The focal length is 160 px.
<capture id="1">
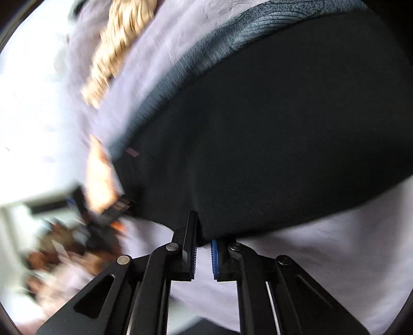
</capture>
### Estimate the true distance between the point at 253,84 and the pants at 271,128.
4.0 centimetres

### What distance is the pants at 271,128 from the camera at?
10.8 centimetres

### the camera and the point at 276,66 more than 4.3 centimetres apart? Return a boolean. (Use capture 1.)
True

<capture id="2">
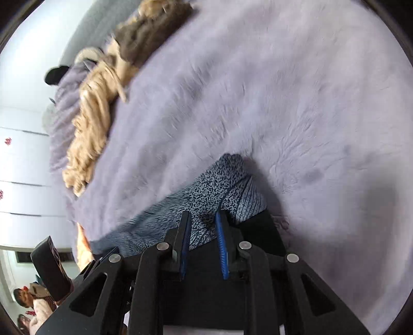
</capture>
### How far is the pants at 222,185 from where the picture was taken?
13.2 centimetres

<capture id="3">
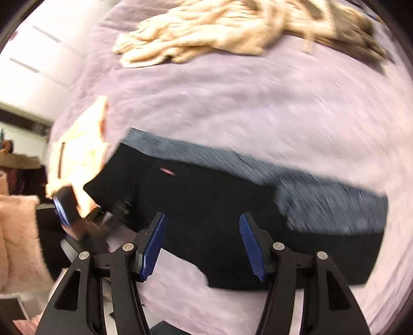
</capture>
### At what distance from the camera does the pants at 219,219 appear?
22.1 centimetres

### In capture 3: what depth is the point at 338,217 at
16.5 centimetres

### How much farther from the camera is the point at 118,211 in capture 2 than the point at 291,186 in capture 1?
19.7 centimetres

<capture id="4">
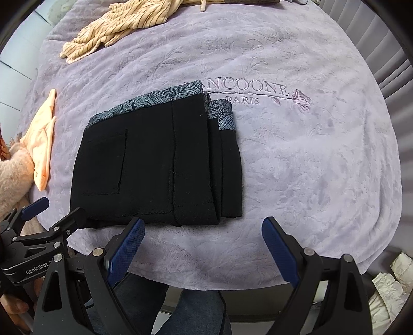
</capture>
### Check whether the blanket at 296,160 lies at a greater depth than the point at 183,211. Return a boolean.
True

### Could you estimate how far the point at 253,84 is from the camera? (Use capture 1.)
11.0 centimetres

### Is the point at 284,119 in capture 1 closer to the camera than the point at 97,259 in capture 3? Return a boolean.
False

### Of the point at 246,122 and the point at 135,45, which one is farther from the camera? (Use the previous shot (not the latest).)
The point at 135,45

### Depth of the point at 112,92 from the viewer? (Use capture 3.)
38.3 centimetres

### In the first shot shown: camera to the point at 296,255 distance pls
11.0 centimetres

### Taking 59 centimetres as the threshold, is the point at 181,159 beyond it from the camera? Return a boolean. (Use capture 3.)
False

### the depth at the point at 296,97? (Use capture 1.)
9.1 centimetres

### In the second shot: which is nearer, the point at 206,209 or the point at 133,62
The point at 206,209

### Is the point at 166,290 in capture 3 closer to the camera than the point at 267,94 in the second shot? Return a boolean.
False

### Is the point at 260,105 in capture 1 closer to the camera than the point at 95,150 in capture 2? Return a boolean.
True

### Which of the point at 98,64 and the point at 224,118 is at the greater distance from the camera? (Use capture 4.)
The point at 98,64

